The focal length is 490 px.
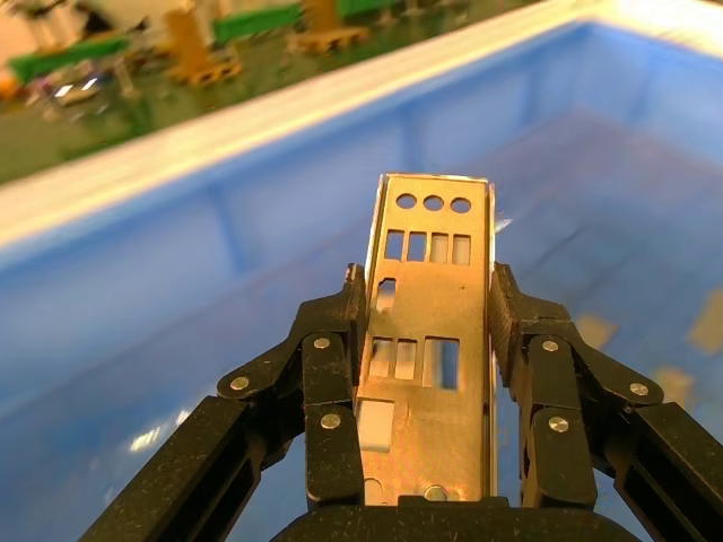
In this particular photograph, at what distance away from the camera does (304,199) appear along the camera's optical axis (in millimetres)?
279

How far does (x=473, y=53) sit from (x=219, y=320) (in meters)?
0.249

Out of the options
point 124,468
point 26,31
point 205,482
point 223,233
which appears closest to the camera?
point 205,482

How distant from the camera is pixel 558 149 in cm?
36.3

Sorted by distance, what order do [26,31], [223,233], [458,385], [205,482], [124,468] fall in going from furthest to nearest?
[26,31], [223,233], [124,468], [458,385], [205,482]

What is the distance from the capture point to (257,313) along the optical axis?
266mm

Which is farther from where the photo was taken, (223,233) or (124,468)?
(223,233)

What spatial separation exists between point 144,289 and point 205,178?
6.2 centimetres

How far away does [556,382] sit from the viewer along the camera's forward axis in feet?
0.335

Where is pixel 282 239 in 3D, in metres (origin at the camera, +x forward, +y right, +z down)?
(0.284, -0.044, -0.018)

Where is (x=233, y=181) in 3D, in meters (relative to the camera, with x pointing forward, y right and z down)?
(0.246, -0.062, -0.044)

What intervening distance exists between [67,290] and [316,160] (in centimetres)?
13.3

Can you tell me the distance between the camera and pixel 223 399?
0.340 feet

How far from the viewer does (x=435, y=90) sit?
0.315 metres

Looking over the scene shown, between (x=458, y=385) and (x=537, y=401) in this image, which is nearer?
(x=537, y=401)

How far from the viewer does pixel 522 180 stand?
0.337m

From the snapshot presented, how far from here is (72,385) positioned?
0.242 metres

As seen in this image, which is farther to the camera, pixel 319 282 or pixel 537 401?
pixel 319 282

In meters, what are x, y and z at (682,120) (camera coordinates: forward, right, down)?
(0.352, 0.244, -0.115)

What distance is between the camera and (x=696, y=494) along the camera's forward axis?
79 millimetres

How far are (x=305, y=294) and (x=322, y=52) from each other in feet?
7.326

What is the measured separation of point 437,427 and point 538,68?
33.6 cm

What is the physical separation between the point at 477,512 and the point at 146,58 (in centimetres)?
246.0
